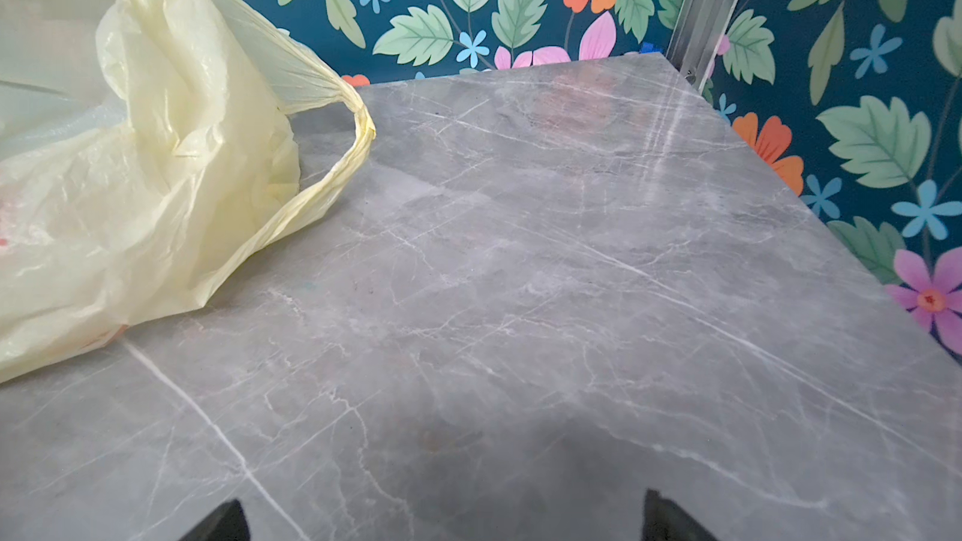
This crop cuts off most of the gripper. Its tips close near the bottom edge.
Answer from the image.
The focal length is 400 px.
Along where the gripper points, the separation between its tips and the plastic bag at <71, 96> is 28.7 cm.
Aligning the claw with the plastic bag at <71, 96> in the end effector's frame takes 28.6 cm to the left and 7.2 cm up.
